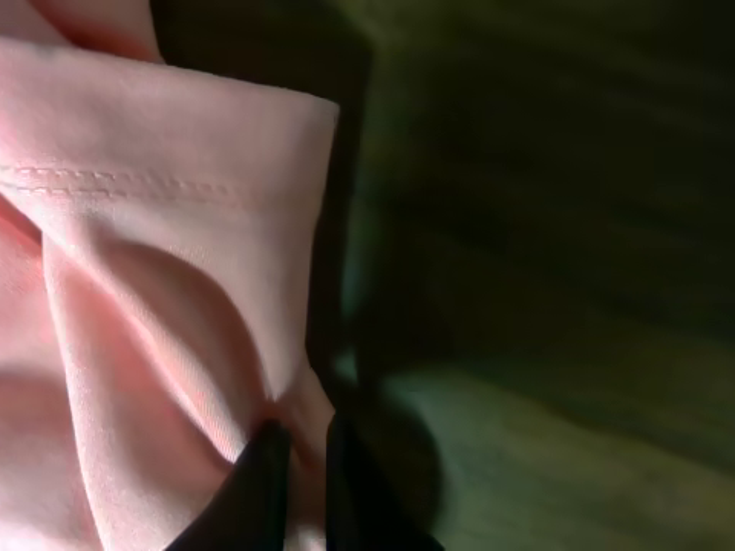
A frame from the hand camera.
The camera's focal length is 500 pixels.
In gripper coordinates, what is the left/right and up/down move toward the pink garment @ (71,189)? 4.4 cm left, 4.7 cm up
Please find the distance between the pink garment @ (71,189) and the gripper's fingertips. roughly 6.7 cm
